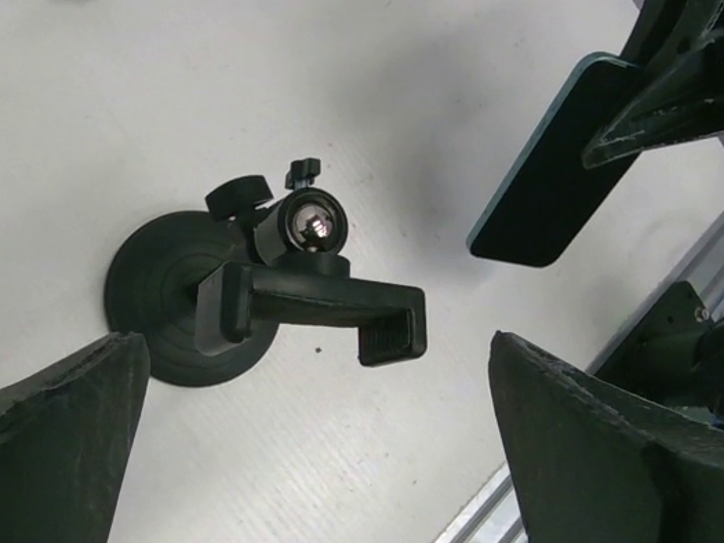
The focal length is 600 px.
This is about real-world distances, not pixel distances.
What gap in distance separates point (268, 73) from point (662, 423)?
0.40m

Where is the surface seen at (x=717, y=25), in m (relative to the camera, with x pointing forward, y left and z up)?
(0.301, -0.173, 0.120)

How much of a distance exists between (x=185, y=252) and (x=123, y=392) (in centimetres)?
25.4

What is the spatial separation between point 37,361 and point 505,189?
0.30 meters

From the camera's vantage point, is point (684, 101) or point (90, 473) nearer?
point (90, 473)

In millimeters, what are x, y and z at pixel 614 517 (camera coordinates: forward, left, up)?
(87, -35, -35)

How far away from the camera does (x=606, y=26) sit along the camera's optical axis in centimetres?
61.4

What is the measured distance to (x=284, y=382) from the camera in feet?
1.31

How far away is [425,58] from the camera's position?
0.50 metres

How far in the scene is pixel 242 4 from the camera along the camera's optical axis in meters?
0.43

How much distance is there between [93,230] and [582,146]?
0.30 meters

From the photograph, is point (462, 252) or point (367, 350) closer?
point (367, 350)

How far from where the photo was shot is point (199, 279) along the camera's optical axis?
37.4cm

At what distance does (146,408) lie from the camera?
0.36 m

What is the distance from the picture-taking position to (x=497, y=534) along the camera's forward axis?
1.497ft

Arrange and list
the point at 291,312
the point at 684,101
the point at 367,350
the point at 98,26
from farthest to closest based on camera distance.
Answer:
the point at 98,26 > the point at 684,101 > the point at 367,350 > the point at 291,312

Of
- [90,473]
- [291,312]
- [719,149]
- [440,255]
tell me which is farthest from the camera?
[719,149]

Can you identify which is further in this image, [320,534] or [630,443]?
[320,534]

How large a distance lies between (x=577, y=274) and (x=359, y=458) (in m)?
0.26

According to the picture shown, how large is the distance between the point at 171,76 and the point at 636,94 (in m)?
0.29

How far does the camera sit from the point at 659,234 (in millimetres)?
596

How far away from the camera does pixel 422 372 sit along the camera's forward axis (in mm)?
447

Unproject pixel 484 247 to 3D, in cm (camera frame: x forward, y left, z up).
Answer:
(40.3, -8.0, 1.6)
